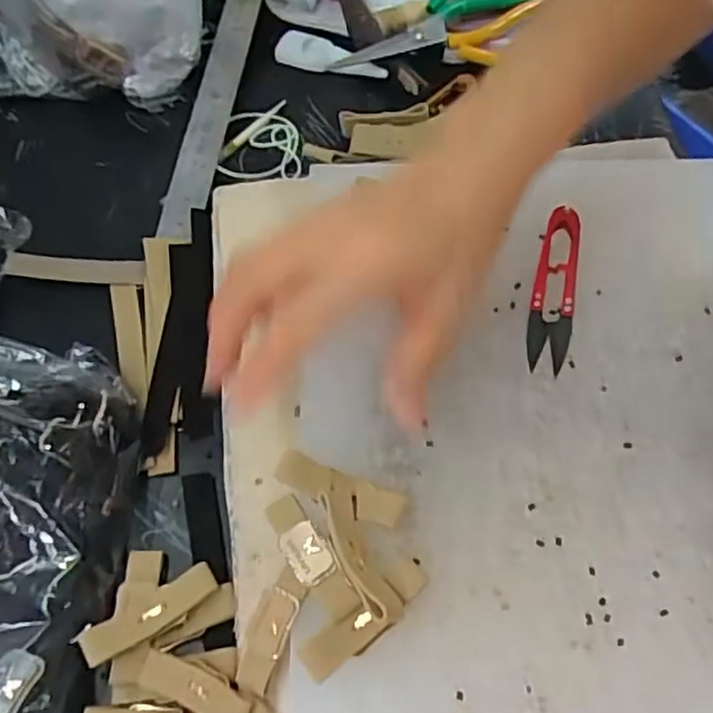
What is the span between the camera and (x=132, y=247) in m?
0.428

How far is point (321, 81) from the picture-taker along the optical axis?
50.6cm

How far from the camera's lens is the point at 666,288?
13.52 inches

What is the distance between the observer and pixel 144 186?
1.508 ft

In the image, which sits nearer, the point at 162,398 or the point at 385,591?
the point at 385,591

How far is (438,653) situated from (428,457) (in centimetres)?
8.5

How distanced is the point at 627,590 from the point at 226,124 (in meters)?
0.398

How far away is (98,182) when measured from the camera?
46.5cm

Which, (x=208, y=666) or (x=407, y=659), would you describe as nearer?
(x=407, y=659)

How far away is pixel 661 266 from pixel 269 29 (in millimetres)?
366

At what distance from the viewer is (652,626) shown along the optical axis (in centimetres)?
26.1

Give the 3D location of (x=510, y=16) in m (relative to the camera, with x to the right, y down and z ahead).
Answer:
(0.120, -0.262, 0.505)

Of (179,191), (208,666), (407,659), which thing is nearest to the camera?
(407,659)

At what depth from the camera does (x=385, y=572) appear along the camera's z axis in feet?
0.904

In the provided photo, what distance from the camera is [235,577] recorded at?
0.305 meters

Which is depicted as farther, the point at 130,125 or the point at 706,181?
the point at 130,125

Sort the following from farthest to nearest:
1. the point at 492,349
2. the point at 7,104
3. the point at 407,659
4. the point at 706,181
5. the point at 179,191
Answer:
1. the point at 7,104
2. the point at 179,191
3. the point at 706,181
4. the point at 492,349
5. the point at 407,659

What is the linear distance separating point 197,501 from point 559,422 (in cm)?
19.0

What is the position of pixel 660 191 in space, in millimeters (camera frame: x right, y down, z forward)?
(183, -99, 381)

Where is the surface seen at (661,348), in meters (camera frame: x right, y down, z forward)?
(0.158, -0.004, 0.326)

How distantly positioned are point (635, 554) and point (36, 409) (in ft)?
0.919

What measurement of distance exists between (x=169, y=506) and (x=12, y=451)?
0.079 meters

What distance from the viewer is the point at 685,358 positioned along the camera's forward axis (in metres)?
0.323
